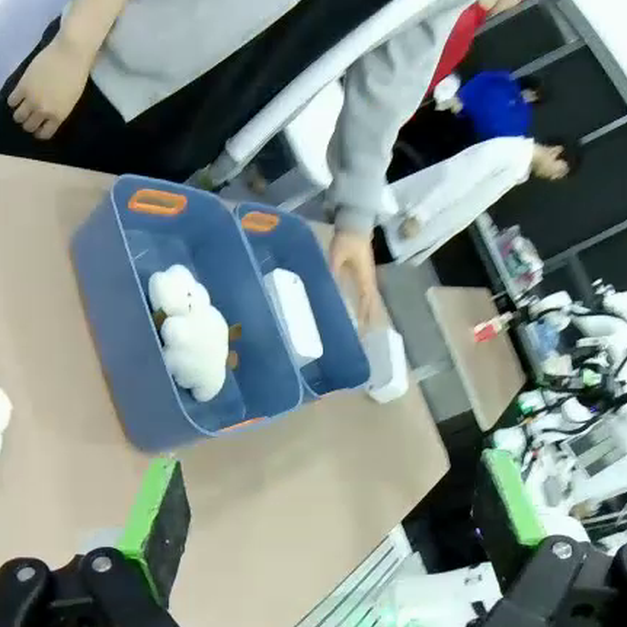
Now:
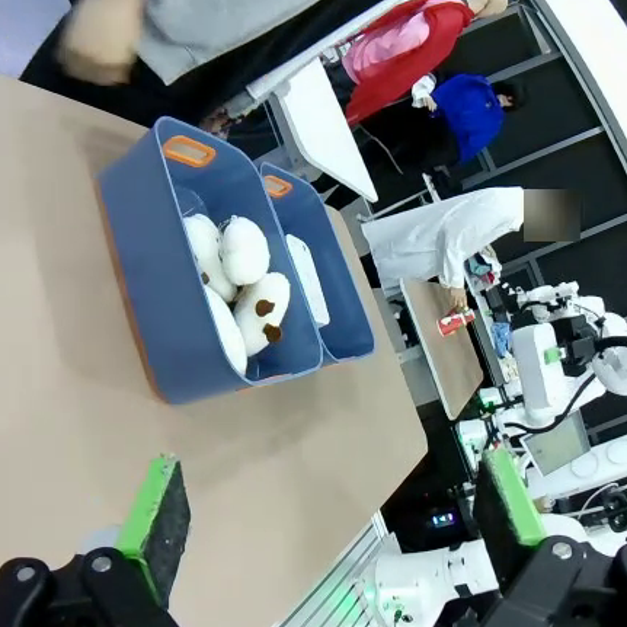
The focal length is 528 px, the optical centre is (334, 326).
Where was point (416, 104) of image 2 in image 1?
[439, 107]
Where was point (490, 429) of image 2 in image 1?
[528, 436]
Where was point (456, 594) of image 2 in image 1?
[473, 613]
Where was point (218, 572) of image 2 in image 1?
[197, 610]
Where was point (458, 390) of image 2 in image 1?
[494, 398]
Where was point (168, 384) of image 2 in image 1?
[139, 436]
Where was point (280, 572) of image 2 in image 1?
[266, 607]
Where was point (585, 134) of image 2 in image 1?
[616, 123]
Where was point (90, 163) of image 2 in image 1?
[63, 224]
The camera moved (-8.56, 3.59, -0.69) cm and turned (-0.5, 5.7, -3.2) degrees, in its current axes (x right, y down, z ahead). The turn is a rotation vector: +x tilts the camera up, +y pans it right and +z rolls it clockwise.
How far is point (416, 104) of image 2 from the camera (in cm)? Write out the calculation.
Same point in image 1: (439, 107)
Lens distortion: too large to triangulate
Depth by eye ≈ 296.4 cm
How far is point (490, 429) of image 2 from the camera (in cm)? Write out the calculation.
Same point in image 1: (528, 436)
Lens distortion: too large to triangulate
Depth by eye ≈ 215.0 cm
